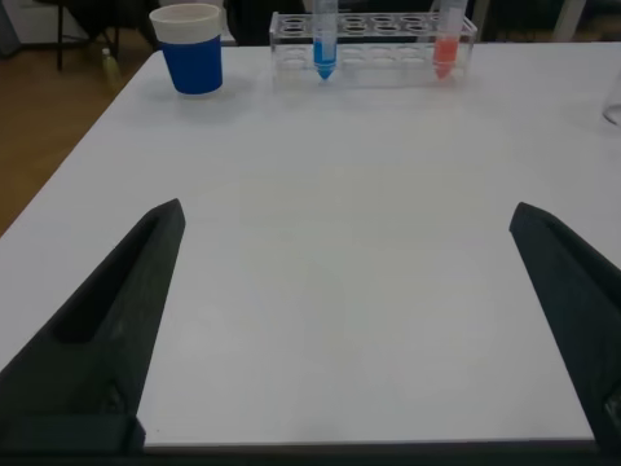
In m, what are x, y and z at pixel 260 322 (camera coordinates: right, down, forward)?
(-0.032, 0.057, 0.267)

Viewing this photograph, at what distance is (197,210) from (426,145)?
23.2 centimetres

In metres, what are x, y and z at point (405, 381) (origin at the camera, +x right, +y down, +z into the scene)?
(0.054, 0.084, 0.236)

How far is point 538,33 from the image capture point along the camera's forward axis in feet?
9.526

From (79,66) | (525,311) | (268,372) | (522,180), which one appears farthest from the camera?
(79,66)

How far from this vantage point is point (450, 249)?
31.1cm

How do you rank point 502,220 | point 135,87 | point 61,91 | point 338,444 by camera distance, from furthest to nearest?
point 61,91, point 135,87, point 502,220, point 338,444

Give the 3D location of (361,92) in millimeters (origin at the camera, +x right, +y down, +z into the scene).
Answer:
(62, -170, 505)

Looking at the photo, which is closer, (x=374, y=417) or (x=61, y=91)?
(x=374, y=417)

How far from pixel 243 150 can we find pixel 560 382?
323 mm

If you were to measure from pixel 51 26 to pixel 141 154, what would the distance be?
9.872 ft

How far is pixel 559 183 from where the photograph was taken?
369 millimetres

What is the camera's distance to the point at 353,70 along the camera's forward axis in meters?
0.525

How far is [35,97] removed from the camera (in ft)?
7.267

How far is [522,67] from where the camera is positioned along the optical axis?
1.831 ft

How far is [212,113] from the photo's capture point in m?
0.475

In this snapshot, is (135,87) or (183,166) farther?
(135,87)

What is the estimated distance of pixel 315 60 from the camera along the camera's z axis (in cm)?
50.7

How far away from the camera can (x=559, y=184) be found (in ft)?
1.206

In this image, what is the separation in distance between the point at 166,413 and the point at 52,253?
169 millimetres

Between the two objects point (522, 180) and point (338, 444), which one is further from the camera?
point (522, 180)

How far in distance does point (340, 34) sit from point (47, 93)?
232.1 cm

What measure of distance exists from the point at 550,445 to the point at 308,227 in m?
0.207
